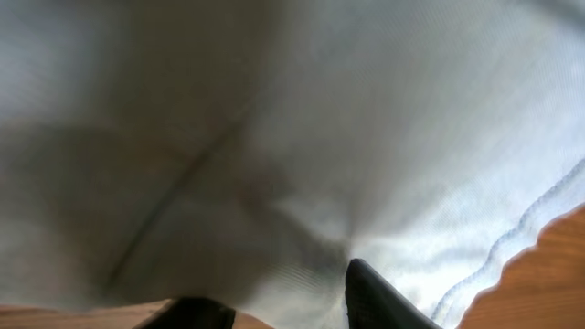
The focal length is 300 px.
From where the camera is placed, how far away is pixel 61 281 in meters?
0.083

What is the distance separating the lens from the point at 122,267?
0.085m

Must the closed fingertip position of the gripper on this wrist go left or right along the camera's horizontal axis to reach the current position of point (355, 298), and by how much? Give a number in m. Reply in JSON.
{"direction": "right", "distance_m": 0.018}

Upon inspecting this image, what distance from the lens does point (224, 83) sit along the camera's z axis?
0.072m

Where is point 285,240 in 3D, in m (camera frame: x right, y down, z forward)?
(-0.003, 0.025, 0.099)

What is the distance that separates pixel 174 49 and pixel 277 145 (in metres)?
0.035

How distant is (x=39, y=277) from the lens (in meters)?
0.080

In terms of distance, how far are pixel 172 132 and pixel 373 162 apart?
60 mm

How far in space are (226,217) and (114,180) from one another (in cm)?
3.1

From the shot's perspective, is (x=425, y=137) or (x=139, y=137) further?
(x=425, y=137)

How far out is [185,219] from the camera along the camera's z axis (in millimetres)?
85

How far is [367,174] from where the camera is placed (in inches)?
3.80

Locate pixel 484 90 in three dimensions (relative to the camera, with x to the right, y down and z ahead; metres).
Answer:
(0.061, -0.024, 0.093)

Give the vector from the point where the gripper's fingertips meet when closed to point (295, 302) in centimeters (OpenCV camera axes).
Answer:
(0.2, 1.9, 1.8)

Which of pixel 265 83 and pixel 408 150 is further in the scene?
pixel 408 150

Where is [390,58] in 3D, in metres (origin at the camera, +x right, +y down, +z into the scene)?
(0.026, -0.029, 0.080)

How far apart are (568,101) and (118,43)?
0.462 feet

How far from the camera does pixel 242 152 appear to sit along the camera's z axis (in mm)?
82

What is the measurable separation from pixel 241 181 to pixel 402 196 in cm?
5.7

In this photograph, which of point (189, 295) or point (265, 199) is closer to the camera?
point (189, 295)

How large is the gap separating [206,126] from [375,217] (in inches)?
2.62

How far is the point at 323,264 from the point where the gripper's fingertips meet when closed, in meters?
0.018

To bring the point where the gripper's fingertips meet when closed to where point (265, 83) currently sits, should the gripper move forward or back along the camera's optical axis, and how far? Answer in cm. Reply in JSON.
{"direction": "back", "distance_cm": 2.1}

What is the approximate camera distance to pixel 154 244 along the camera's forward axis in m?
0.085

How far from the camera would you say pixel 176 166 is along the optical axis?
78 millimetres
